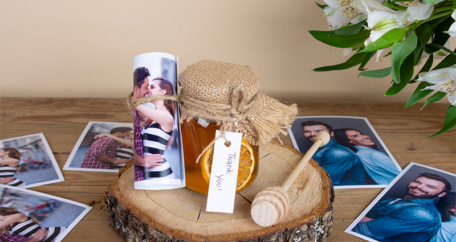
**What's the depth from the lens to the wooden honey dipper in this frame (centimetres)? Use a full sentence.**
Seen from the camera, the wooden honey dipper lies at a depth of 36.6 cm.

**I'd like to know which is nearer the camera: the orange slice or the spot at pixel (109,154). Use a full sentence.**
Comparing the orange slice and the spot at pixel (109,154), the smaller distance from the camera belongs to the orange slice.

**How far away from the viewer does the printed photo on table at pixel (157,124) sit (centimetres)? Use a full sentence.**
Measured from the camera, the printed photo on table at pixel (157,124) is 38.1 cm away.

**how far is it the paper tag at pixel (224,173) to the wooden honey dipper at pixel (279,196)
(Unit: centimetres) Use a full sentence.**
The paper tag at pixel (224,173) and the wooden honey dipper at pixel (279,196) are 5.5 cm apart.

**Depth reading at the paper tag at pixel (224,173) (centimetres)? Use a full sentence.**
Along the camera's viewing axis, the paper tag at pixel (224,173) is 38.2 cm out.

